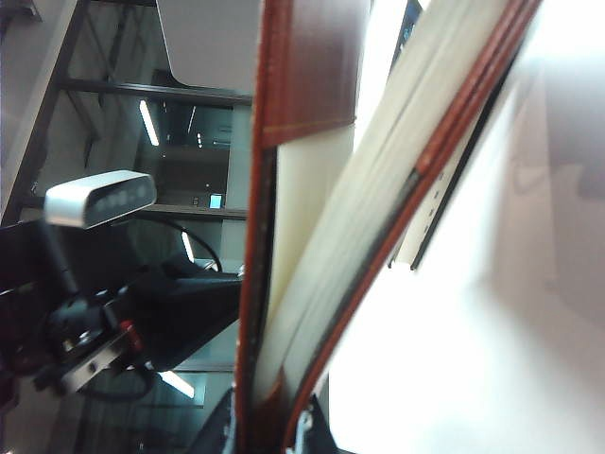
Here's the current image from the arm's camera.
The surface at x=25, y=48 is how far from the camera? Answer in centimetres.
The surface at x=25, y=48 sits about 322.4 cm away.

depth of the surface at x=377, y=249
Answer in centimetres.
I'd estimate 8.0 cm.

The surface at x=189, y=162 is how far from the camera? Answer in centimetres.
Around 367.4 cm.

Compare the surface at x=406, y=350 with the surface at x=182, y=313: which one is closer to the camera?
That's the surface at x=182, y=313.

